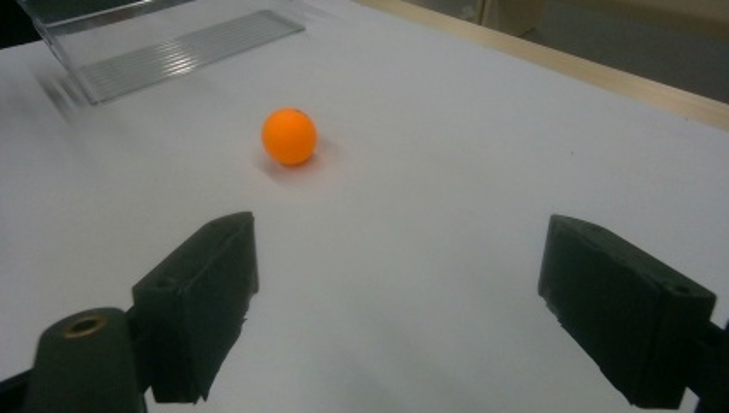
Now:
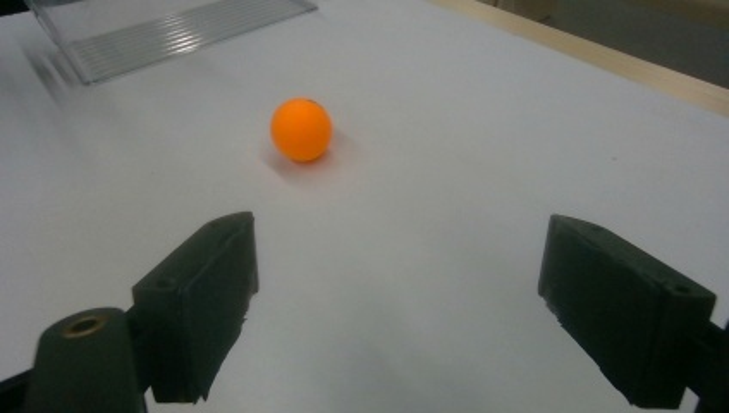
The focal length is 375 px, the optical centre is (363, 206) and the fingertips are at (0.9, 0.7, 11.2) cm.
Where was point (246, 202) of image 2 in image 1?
[242, 204]
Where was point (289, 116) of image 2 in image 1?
[278, 124]
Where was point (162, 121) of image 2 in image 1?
[164, 134]
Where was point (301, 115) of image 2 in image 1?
[289, 123]
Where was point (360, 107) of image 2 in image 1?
[344, 116]
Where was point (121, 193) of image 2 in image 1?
[127, 197]
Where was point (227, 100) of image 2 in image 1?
[223, 114]
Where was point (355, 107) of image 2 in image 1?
[339, 117]
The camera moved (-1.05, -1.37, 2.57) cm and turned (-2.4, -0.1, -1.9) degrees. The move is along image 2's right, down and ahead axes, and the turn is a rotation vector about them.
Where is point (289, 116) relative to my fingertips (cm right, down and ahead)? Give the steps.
Match in image 1: (278, 124)
Lens distortion: small
Without the rotation = (278, 124) rotated by (2.4, 0.1, 1.9) degrees = (281, 105)
Disparity in y = 105 - 116 = -11 px
Pixels from centre = 105 - 206 = -101 px
Depth = (focal length × move down - pixels from centre × move ahead) / disparity = (375 × (-1.37) - (-101) × 2.57) / (-11) = (-513.75 - (-259.57)) / (-11) = -254.18 / (-11) = 23.1 cm
Right of the camera = (x - centre x) × depth / focal length = (289 - 363) × 23.1 / 375 = -4.6 cm
Down from the camera = (y - centre y) × depth / focal length = (116 - 206) × 23.1 / 375 = -5.5 cm
From the fingertips = (right, down, depth) - fingertips = (-4.6, -5.5, 23.1) - (0.9, 0.7, 11.2) = (-5.5, -6.2, 11.9) cm
Would closing now pinch that exact spot? no
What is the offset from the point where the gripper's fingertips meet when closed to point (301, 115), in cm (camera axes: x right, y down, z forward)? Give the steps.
Match in image 1: (289, 123)
Lens distortion: small
Without the rotation = (289, 123) rotated by (2.4, 0.1, 1.9) degrees = (292, 104)
Disparity in y = 104 - 115 = -11 px
Pixels from centre = 104 - 206 = -102 px
Depth = (focal length × move down - pixels from centre × move ahead) / disparity = (375 × (-1.37) - (-102) × 2.57) / (-11) = (-513.75 - (-262.14)) / (-11) = -251.61 / (-11) = 22.9 cm
Right of the camera = (x - centre x) × depth / focal length = (301 - 363) × 22.9 / 375 = -3.8 cm
Down from the camera = (y - centre y) × depth / focal length = (115 - 206) × 22.9 / 375 = -5.6 cm
From the fingertips = (right, down, depth) - fingertips = (-3.8, -5.6, 22.9) - (0.9, 0.7, 11.2) = (-4.7, -6.3, 11.7) cm
Would closing now pinch that exact spot? no
